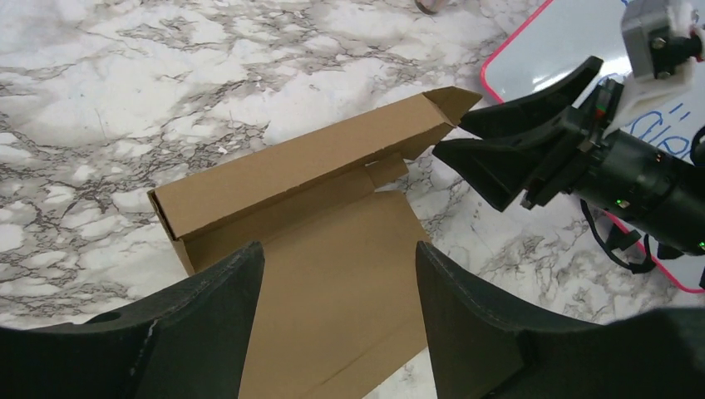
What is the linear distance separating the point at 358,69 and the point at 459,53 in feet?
0.563

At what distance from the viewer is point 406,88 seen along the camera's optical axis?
1.488 ft

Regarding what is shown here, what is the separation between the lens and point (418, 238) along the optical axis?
1.273ft

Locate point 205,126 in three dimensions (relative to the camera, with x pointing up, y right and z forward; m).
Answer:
(0.074, -0.144, 0.344)

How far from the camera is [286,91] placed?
389mm

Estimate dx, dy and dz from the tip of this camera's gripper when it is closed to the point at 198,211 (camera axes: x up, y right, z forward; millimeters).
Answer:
(15, -77, 43)

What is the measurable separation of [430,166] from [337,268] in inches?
6.66

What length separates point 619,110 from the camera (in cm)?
22.8

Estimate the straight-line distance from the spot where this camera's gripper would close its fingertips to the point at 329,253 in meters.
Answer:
0.202

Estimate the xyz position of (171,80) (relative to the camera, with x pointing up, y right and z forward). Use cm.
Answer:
(12.0, -17.8, 34.6)

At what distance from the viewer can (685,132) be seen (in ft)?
1.420

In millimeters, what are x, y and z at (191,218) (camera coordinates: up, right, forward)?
(-8, -87, 190)

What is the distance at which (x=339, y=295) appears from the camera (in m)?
0.338

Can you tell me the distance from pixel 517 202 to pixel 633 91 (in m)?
0.250

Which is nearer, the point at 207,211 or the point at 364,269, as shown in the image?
the point at 207,211

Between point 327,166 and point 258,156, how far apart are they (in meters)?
0.041

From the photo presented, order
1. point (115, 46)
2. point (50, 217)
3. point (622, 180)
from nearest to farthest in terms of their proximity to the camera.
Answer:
1. point (622, 180)
2. point (50, 217)
3. point (115, 46)

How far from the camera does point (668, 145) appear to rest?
440mm

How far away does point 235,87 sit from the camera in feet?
1.210

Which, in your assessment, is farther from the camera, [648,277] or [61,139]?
[648,277]

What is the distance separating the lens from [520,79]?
465mm

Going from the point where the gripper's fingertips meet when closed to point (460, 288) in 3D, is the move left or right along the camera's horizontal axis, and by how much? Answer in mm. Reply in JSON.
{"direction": "right", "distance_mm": 35}

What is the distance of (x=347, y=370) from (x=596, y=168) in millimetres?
257

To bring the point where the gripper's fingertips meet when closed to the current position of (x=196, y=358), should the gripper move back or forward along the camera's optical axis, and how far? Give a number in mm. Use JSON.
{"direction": "back", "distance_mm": 64}

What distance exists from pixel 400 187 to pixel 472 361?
1.077ft

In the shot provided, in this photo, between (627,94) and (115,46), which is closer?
(627,94)

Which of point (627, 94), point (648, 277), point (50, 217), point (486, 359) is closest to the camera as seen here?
point (486, 359)
